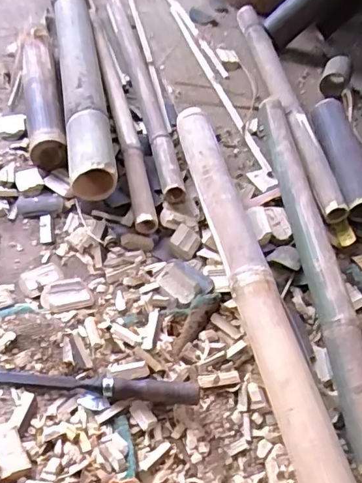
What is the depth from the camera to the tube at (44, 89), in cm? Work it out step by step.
Edges: (35, 28), (50, 171)
Physical span parallel to the image plane ≈ 26.0 cm
Apparent span = √((50 - 35)² + (171 - 28)²) = 144 px
Focal length ≈ 490 px
Depth = focal length · physical span / apparent span = 490 · 26.0 / 144 = 88.5 cm
